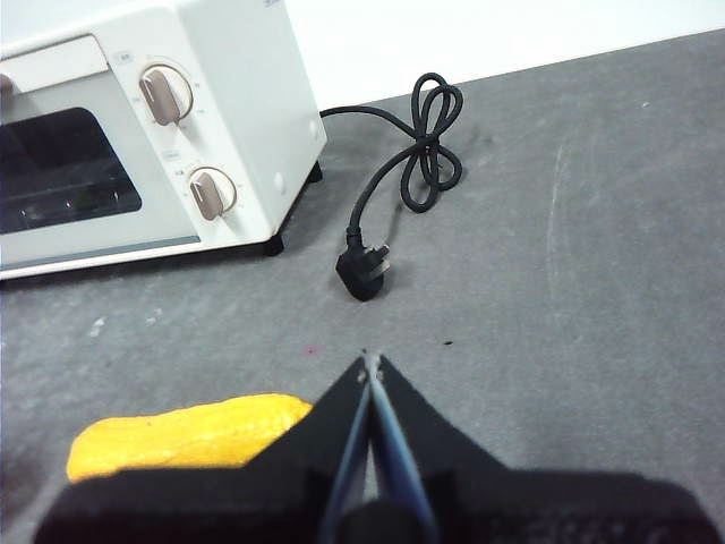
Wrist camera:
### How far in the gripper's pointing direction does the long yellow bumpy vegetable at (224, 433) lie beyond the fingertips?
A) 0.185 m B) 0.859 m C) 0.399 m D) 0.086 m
D

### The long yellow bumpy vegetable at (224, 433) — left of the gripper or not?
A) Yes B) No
A

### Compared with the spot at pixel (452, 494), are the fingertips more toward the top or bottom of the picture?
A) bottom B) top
B

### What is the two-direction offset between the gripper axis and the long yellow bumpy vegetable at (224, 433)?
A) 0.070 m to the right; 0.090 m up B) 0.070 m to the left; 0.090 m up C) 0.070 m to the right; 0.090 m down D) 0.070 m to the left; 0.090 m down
D

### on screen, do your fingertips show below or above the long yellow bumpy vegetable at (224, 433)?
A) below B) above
B

